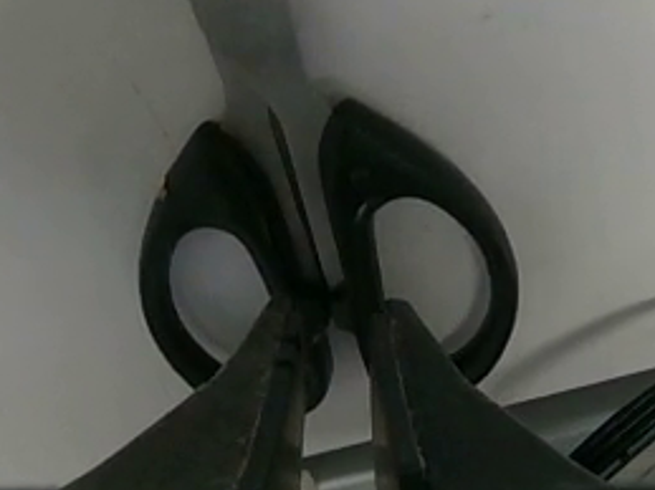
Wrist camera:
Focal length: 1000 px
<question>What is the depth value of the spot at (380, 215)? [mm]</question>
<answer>163mm</answer>
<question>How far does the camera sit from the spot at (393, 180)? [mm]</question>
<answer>146mm</answer>
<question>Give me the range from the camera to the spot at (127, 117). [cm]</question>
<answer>15.7cm</answer>
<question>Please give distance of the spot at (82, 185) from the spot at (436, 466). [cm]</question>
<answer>10.1cm</answer>
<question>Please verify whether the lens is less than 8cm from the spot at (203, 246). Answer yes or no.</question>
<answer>no</answer>
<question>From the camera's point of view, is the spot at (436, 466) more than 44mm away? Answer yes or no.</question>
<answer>yes</answer>
